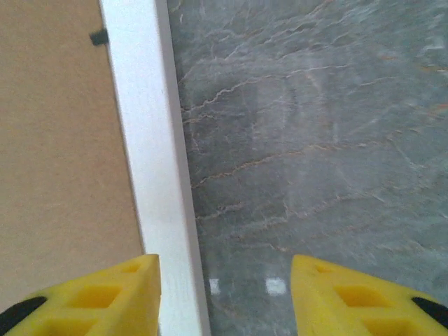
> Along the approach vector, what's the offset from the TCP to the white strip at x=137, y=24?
approx. 5 centimetres
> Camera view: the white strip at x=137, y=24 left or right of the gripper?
left
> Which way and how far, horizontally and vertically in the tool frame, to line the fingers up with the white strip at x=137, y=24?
4 centimetres to the left, then 8 centimetres up
